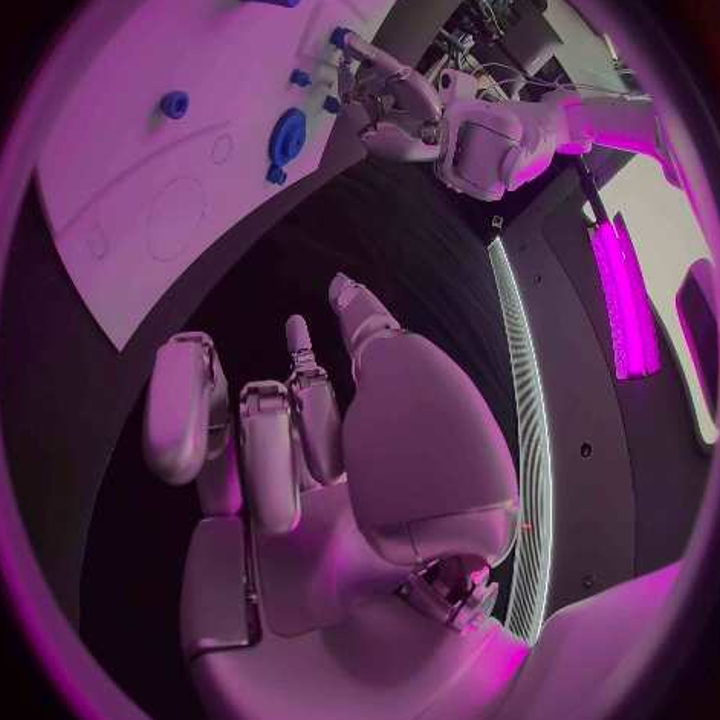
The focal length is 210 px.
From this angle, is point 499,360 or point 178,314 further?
point 499,360

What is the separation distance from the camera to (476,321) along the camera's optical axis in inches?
52.97

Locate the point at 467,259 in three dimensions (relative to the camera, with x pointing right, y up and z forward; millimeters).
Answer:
(1008, 760, 1706)

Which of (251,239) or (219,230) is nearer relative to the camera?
(219,230)

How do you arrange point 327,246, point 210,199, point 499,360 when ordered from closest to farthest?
point 210,199
point 327,246
point 499,360

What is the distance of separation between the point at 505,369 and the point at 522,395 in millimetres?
214

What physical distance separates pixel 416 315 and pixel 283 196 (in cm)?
79.1

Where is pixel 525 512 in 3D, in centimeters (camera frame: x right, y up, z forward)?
(102.9, -75.4, 90.2)

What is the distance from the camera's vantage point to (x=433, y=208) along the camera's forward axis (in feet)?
5.667

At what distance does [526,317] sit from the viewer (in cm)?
152.0

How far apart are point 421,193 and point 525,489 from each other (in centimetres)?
214.5

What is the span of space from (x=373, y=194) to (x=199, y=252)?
131.6 centimetres

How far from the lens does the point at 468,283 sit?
1506 mm

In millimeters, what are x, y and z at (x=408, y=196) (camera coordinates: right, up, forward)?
(417, 1106, 1510)

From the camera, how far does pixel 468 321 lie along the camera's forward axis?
4.162 ft

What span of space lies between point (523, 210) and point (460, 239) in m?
1.351

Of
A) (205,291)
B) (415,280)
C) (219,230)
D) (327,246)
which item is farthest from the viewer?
(415,280)

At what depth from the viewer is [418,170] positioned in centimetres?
203.7

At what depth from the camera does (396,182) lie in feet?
4.885

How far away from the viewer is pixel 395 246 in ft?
3.564

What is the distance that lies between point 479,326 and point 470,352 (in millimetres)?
321

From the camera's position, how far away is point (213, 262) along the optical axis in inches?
8.39

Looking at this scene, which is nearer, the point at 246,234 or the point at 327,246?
the point at 246,234
